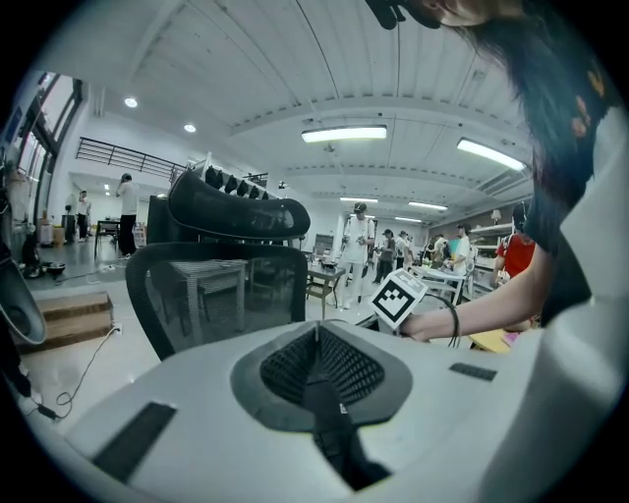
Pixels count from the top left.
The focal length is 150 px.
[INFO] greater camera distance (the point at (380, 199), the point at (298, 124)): The point at (380, 199)
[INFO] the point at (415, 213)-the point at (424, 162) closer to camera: The point at (424, 162)
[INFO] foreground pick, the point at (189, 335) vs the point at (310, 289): The point at (189, 335)
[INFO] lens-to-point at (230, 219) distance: 0.3m
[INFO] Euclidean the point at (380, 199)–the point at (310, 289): 3.9m
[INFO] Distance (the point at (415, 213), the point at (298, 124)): 4.4m
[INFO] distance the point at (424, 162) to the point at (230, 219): 3.6m
